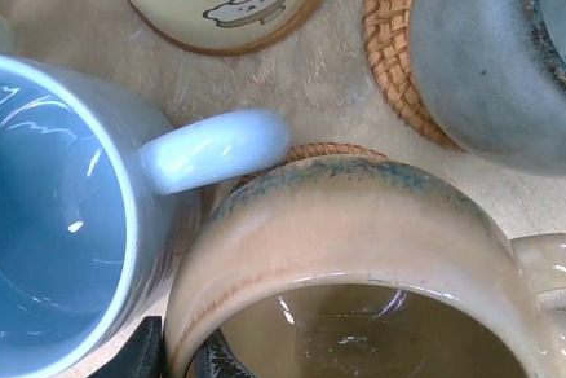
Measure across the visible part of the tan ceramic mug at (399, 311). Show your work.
Real span: about 8.8 cm
Edge pixels: (166, 313), (546, 310)
Apparent span = sqrt((546 - 166)^2 + (313 - 310)^2) = 380 px
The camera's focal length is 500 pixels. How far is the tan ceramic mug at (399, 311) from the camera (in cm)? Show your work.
Distance from the camera = focal length * real span / apparent span = 500 * 8.8 / 380 = 11.6 cm
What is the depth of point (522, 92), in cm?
11.8
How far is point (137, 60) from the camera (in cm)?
21.1
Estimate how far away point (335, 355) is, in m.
0.188
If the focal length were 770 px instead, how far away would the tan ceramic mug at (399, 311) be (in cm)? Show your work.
Distance from the camera = focal length * real span / apparent span = 770 * 8.8 / 380 = 17.8 cm
